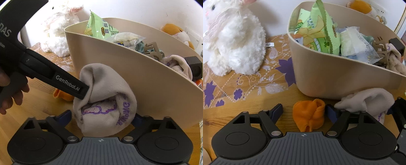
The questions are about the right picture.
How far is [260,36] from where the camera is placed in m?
0.180

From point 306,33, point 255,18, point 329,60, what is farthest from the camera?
point 255,18

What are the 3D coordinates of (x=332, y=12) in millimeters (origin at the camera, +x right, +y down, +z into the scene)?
(69, -183, 181)

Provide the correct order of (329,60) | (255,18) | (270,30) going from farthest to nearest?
(270,30), (255,18), (329,60)

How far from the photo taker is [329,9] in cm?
17.5

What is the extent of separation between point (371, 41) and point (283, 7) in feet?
0.799

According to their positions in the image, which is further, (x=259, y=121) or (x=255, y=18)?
(x=255, y=18)

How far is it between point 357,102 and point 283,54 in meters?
0.199

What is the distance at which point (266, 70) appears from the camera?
200 millimetres

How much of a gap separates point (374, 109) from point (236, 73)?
28.5 cm

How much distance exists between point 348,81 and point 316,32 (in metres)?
0.070

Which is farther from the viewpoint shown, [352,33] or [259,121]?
[352,33]

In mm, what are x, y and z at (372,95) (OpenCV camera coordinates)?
(76, 12, 87)

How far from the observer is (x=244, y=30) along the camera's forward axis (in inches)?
4.83

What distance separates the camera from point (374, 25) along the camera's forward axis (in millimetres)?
176

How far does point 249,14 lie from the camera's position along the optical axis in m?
0.125

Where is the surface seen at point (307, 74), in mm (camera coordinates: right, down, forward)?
(2, -11, 102)

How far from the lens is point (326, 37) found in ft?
0.349

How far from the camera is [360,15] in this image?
0.173 m

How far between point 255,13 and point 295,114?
27.6 cm

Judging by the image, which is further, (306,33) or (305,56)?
(306,33)

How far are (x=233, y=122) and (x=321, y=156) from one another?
0.260 feet

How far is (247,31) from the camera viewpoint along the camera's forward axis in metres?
0.136
